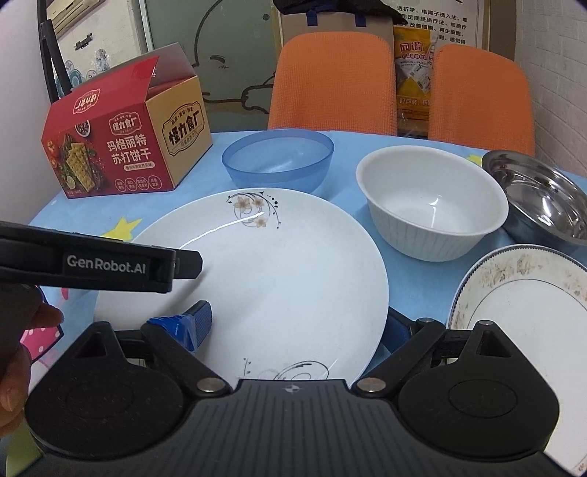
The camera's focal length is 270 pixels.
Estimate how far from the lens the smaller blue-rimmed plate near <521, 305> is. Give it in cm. 13.2
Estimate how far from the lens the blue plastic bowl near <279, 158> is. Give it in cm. 28.7
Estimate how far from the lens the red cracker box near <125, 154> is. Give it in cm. 25.7
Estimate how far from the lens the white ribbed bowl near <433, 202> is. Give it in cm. 21.7
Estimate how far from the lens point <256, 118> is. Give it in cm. 135.7
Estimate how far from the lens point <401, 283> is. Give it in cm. 17.0
